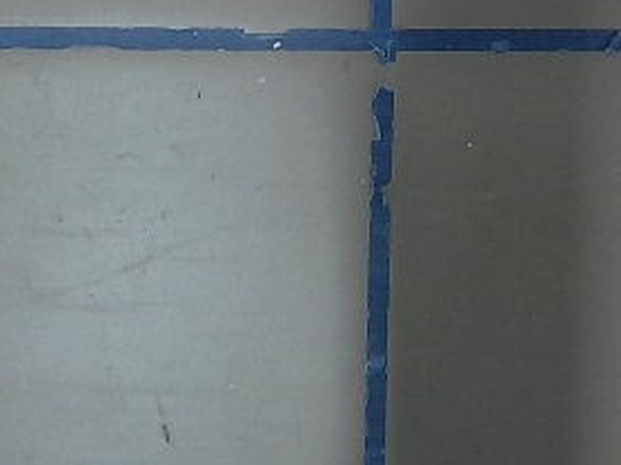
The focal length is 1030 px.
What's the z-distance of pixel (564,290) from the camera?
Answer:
49.5 cm
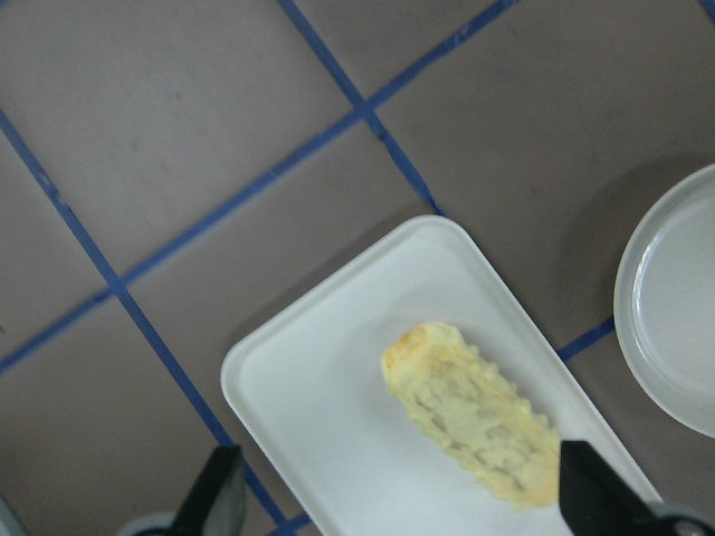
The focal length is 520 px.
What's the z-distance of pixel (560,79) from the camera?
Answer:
37.1 cm
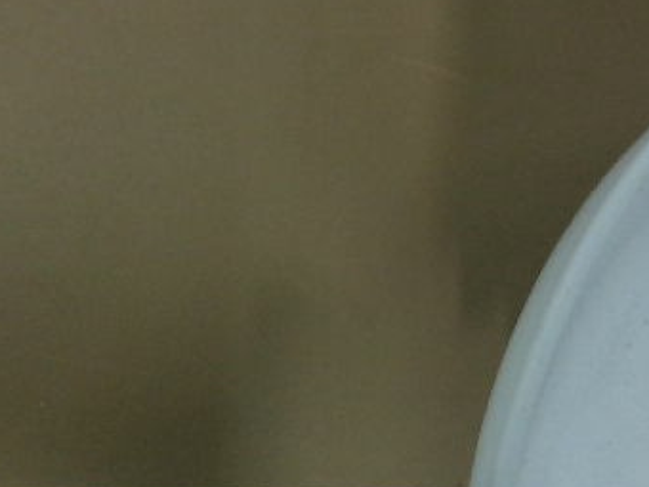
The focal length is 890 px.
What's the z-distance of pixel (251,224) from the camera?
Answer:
20.1 cm
